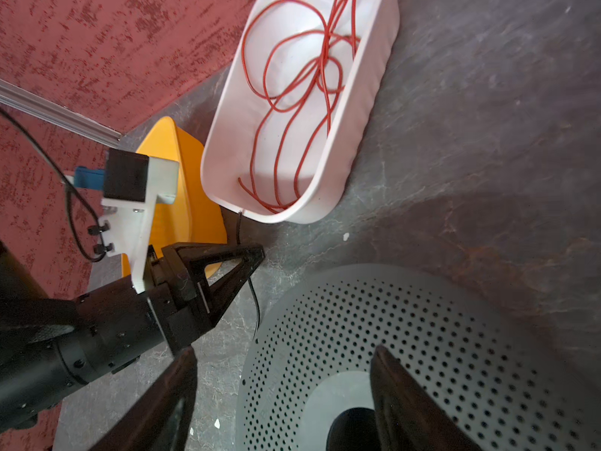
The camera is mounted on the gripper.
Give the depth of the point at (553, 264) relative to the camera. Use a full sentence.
Along the camera's viewing axis, the point at (553, 264) is 16 centimeters out.
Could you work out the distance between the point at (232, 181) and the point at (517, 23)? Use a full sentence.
From the point at (232, 181) to the point at (517, 23) it is 28 centimeters.
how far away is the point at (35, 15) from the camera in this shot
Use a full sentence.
In camera coordinates, the point at (35, 15) has a depth of 35 centimeters.
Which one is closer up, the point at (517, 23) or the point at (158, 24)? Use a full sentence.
Comparing the point at (517, 23) and the point at (158, 24), the smaller distance from the camera belongs to the point at (517, 23).
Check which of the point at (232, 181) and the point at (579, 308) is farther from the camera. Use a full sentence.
Comparing how far the point at (232, 181) and the point at (579, 308) are from the camera, the farther is the point at (232, 181).
